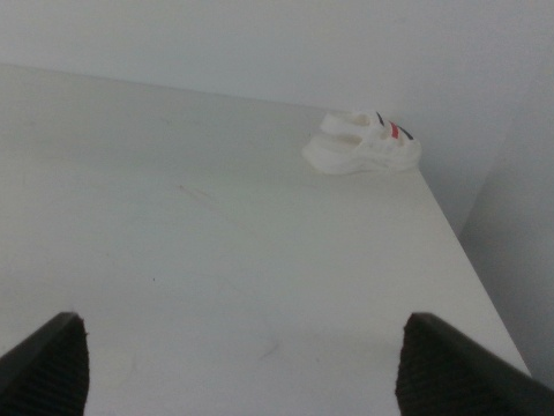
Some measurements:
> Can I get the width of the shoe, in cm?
~5.8 cm.
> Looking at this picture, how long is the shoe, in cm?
~11.1 cm.
